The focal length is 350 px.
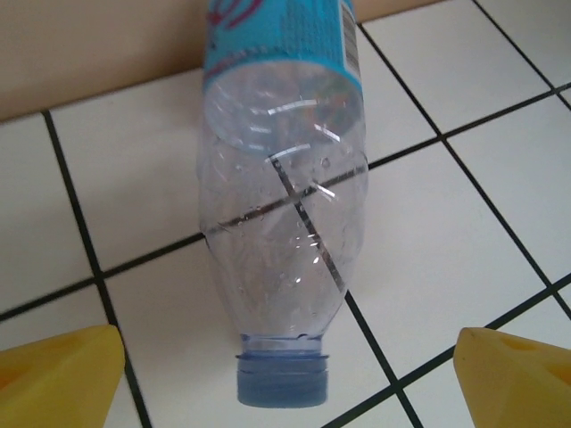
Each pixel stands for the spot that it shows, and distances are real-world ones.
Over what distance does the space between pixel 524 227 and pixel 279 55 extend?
0.532ft

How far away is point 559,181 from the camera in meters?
0.207

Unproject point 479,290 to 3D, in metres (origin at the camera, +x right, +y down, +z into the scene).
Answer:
(0.098, 0.037, 0.176)

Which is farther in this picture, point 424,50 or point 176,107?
point 424,50

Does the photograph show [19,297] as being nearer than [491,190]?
Yes

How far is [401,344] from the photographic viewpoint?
16.1 cm

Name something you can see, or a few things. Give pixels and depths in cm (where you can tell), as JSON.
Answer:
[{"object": "bottle", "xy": [284, 214]}, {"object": "blue label", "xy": [268, 40], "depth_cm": 12.7}]

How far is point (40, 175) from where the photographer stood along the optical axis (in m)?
0.172

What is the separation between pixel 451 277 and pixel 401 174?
61mm

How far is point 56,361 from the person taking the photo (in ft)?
0.230

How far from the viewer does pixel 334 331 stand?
0.526 feet

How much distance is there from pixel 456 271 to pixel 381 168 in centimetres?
6.6

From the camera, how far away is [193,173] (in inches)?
7.17

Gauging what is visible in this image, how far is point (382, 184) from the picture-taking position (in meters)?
0.192

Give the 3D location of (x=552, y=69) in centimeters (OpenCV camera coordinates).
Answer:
(18.6, -10.1, 24.2)

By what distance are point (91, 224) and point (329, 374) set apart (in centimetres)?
12.9

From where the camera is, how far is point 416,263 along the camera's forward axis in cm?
17.7

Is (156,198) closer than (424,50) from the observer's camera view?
Yes
